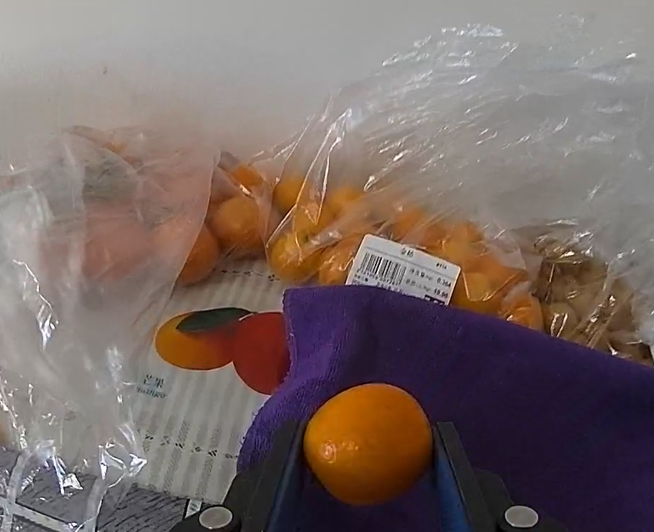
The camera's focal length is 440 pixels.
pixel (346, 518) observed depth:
148 mm
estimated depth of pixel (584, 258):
244 mm
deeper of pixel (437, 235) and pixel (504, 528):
Pixel (437, 235)
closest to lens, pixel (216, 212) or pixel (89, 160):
Pixel (89, 160)
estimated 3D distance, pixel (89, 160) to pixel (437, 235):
200 mm
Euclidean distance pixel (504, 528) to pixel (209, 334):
189 mm
